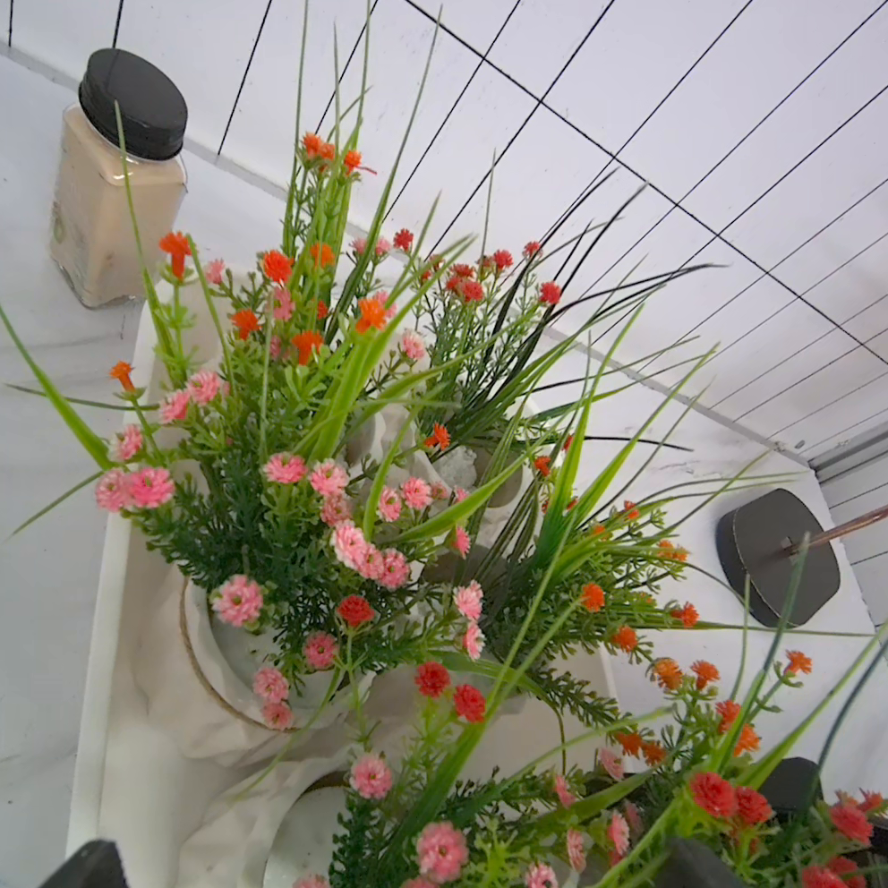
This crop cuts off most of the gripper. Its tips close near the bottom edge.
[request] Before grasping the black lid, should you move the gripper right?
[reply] no
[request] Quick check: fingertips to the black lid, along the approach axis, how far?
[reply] 236 mm
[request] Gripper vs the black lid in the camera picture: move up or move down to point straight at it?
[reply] up
